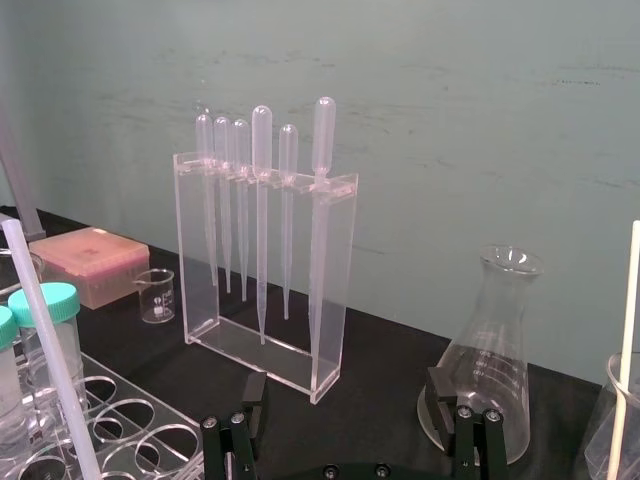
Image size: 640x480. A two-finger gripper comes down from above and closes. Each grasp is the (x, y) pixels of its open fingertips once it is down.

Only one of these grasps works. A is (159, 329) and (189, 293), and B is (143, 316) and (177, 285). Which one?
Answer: B

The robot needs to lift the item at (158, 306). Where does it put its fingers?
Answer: [[136, 314], [174, 285]]

